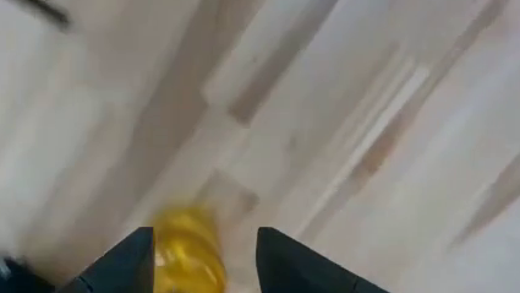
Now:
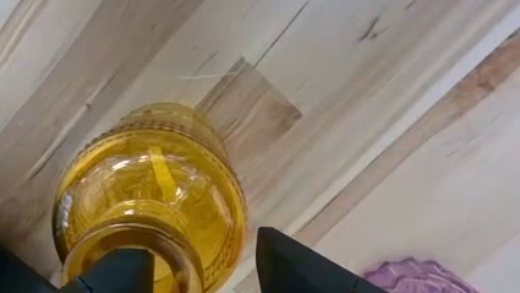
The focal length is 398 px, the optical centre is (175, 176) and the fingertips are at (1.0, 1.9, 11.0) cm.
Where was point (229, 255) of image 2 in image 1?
out of view
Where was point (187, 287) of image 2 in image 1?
out of view
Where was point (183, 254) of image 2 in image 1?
out of view
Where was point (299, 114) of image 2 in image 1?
[258, 199]
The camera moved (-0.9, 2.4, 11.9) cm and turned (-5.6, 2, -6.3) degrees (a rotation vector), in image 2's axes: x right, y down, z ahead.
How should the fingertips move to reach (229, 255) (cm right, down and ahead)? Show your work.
Same point in image 1: out of view, so can't triangulate
Estimated depth: about 12.3 cm
Right of the camera = (x - centre x) * depth / focal length = (229 - 175) * 12.3 / 398 = 1.7 cm
Down from the camera = (y - centre y) * depth / focal length = (255 - 176) * 12.3 / 398 = 2.4 cm
Offset = (right, down, depth) - fingertips = (1.7, 2.4, 12.3) - (1.0, 1.9, 11.0) = (0.7, 0.5, 1.3) cm
Would closing now pinch that exact spot? maybe
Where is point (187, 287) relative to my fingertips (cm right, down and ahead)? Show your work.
Same point in image 1: out of view, so can't triangulate
Estimated depth: about 10.0 cm
Right of the camera = (x - centre x) * depth / focal length = (187 - 175) * 10.0 / 398 = 0.3 cm
Down from the camera = (y - centre y) * depth / focal length = (287 - 176) * 10.0 / 398 = 2.8 cm
Offset = (right, down, depth) - fingertips = (0.3, 2.8, 10.0) - (1.0, 1.9, 11.0) = (-0.7, 0.9, -1.0) cm
Would closing now pinch that exact spot? yes
